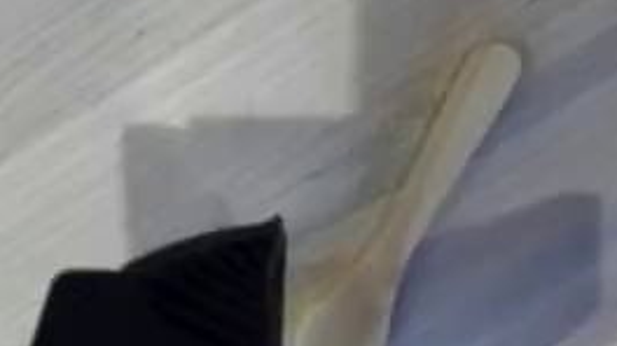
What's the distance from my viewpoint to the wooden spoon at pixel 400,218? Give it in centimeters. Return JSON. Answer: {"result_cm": 23.6}
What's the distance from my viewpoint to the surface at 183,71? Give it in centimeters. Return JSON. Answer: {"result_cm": 22.1}
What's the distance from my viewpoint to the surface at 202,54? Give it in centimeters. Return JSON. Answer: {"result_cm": 22.0}
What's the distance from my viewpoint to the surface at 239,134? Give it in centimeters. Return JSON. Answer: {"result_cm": 22.8}
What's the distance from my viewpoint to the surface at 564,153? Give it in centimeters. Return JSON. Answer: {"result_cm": 23.6}
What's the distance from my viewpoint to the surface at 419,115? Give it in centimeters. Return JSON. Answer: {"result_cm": 23.0}
